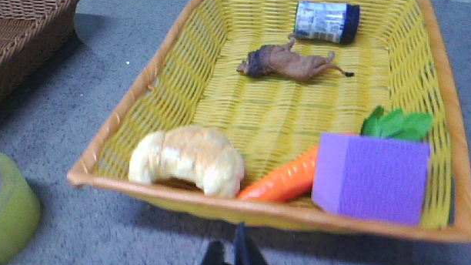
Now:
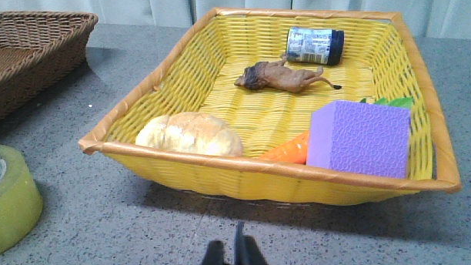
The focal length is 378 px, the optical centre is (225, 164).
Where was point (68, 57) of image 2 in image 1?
[55, 34]
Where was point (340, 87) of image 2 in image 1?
[352, 74]
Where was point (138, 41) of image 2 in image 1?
[130, 6]
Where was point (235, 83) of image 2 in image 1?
[238, 69]
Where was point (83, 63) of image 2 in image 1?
[72, 37]
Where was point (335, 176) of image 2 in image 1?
[346, 225]
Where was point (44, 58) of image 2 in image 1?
[27, 44]
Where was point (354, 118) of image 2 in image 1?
[367, 153]
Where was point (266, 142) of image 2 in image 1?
[270, 150]
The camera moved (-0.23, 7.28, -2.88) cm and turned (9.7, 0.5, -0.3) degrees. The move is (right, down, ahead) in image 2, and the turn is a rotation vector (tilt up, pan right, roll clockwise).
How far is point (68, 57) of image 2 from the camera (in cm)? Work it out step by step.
Match in image 1: (55, 34)
Lens distortion: small
Without the rotation = (55, 34) rotated by (-9.7, -0.5, 0.3) degrees = (59, 101)
Parallax in y = 101 - 57 = 44 px
Pixels from centre = 101 - 164 = -63 px
Depth = (focal length * move down - pixels from centre * move ahead) / parallax = (378 * 7.28 - (-63) * (-2.88)) / 44 = (2751.84 - 181.44) / 44 = 2570.4 / 44 = 58.4 cm
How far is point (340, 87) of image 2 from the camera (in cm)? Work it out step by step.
Match in image 1: (352, 74)
Lens distortion: small
Without the rotation = (352, 74) rotated by (-9.7, -0.5, 0.3) degrees = (346, 140)
Parallax in y = 140 - 87 = 53 px
Pixels from centre = 140 - 164 = -24 px
Depth = (focal length * move down - pixels from centre * move ahead) / parallax = (378 * 7.28 - (-24) * (-2.88)) / 53 = (2751.84 - 69.12) / 53 = 2682.72 / 53 = 50.6 cm
